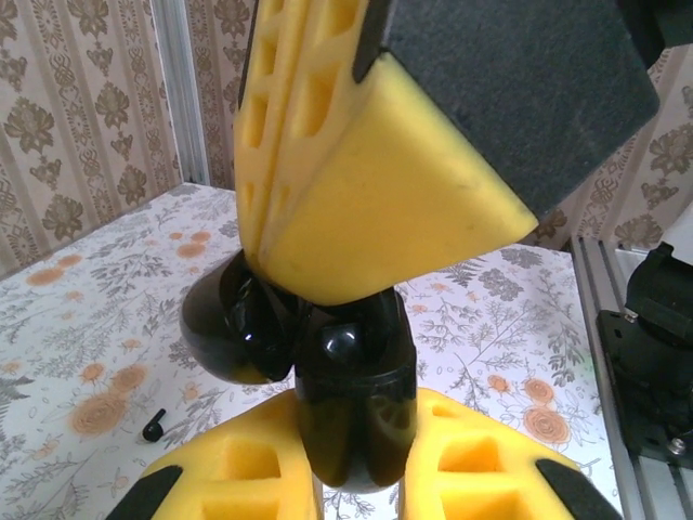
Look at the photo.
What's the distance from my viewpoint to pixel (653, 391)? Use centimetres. Approx. 40.1 cm.
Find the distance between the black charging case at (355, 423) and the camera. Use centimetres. Approx. 6.2 cm.
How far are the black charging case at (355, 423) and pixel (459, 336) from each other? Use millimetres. Approx. 438 mm.
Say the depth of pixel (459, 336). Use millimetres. Approx. 477 mm.
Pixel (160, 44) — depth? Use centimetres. Approx. 73.9 cm.
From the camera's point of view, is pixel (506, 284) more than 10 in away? Yep.
